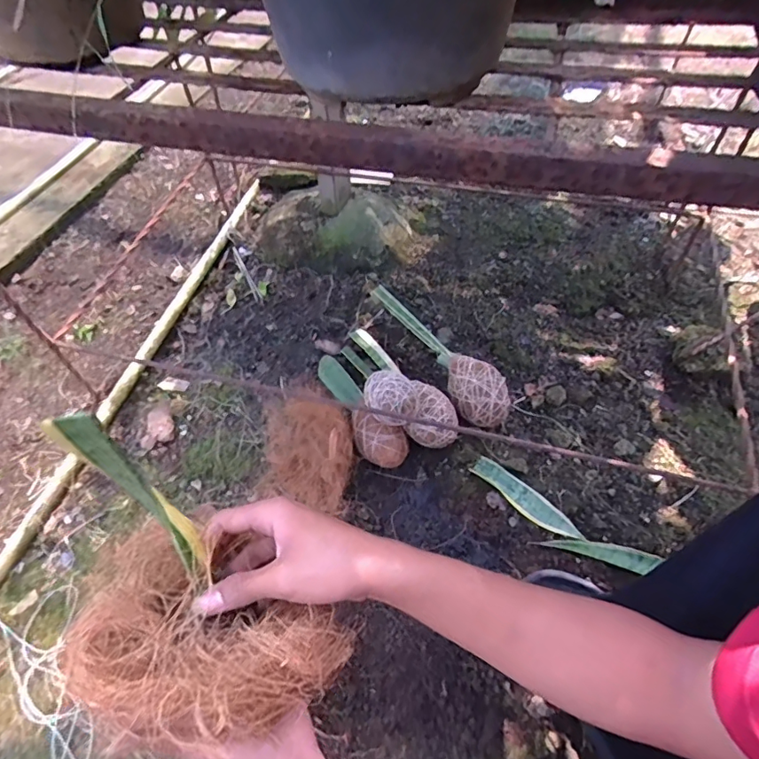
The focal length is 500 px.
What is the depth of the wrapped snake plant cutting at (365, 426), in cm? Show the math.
Edges: (318, 367), (405, 459)
Real size: about 19.0 cm
Size in the image = sqrt((405 - 318)^2 + (459 - 367)^2) = 127 px
Depth = focal length * real size / size in the image = 500 * 19.0 / 127 = 74.8 cm
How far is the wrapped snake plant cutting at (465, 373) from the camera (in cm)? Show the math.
Edges: (381, 285), (488, 429)
Real size: about 28.1 cm
Size in the image = sqrt((488 - 381)^2 + (429 - 285)^2) = 179 px
Depth = focal length * real size / size in the image = 500 * 28.1 / 179 = 78.5 cm
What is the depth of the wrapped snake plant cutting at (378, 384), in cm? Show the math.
Edges: (349, 335), (414, 413)
Real size: about 15.2 cm
Size in the image = sqrt((414 - 349)^2 + (413 - 335)^2) = 102 px
Depth = focal length * real size / size in the image = 500 * 15.2 / 102 = 74.5 cm
